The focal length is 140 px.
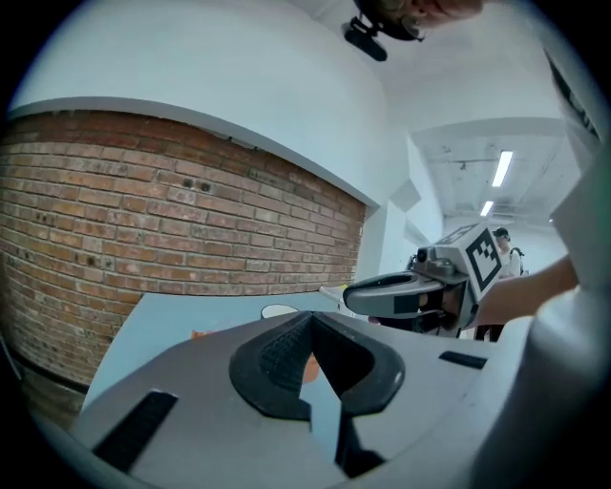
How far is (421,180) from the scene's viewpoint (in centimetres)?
103.1

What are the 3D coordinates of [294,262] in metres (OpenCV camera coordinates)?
(-0.072, 0.100, 0.750)

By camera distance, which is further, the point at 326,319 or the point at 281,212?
the point at 281,212

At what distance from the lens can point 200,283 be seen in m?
0.49

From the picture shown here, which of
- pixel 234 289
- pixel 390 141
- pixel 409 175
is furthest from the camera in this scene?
pixel 390 141

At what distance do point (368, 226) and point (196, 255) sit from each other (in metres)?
1.08

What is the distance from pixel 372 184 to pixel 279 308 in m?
0.95

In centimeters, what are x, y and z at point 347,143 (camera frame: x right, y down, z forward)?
(22.7, -56.9, 71.5)

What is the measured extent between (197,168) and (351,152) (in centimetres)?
78.2

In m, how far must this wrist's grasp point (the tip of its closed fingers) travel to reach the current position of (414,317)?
0.12

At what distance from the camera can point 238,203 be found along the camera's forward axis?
21.83 inches

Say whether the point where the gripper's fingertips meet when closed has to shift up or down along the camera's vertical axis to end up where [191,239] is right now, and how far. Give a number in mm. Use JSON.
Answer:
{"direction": "up", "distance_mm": 68}

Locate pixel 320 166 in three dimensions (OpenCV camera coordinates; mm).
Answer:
(56, -358, 627)

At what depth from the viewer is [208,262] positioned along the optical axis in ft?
1.66

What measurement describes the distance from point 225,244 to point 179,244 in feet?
0.58

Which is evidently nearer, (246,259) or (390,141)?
(246,259)

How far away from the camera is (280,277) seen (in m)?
0.71

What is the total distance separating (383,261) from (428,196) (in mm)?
2118

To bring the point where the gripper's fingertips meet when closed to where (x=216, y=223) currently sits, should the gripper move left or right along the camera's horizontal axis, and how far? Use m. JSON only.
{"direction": "left", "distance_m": 0.371}

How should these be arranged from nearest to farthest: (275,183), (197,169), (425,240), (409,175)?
(197,169) → (275,183) → (409,175) → (425,240)

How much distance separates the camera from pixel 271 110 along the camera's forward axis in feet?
1.47

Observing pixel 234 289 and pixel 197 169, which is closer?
pixel 197 169

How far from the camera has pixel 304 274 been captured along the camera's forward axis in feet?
2.61

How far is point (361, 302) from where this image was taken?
0.14 m

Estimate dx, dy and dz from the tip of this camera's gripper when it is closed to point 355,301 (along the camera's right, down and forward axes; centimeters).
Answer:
(4.3, 1.0, 3.6)

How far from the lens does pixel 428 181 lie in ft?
6.81

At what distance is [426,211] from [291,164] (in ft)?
7.72
